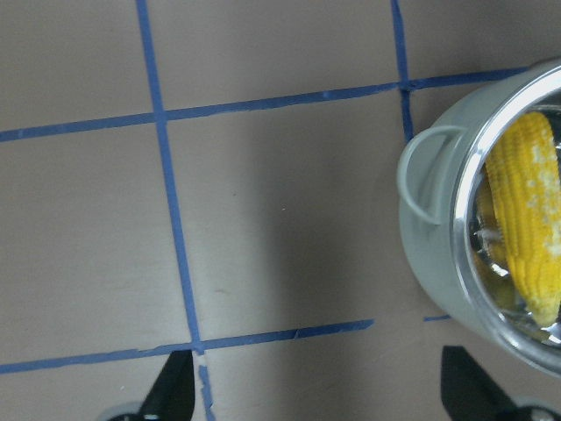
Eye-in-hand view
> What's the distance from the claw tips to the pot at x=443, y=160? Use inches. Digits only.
7.8
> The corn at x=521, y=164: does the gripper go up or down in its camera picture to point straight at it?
up
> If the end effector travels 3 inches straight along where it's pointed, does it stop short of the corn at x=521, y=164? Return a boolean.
True
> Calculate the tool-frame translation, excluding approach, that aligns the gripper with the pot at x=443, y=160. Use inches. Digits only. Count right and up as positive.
4.1, 3.1
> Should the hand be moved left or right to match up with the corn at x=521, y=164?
right
